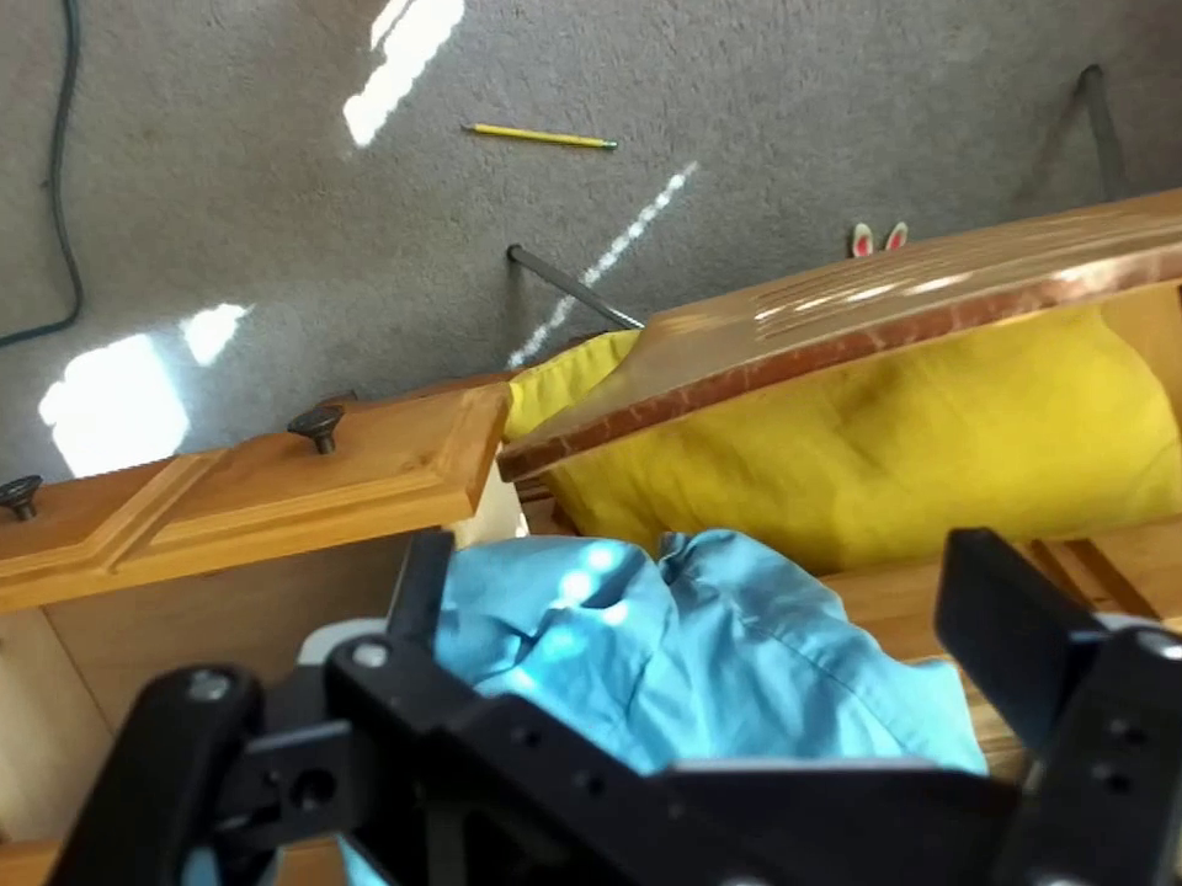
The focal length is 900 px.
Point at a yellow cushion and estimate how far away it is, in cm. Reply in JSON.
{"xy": [997, 428], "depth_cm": 54.8}
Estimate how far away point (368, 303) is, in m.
1.125
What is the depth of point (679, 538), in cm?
44.8
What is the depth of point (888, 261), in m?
0.480
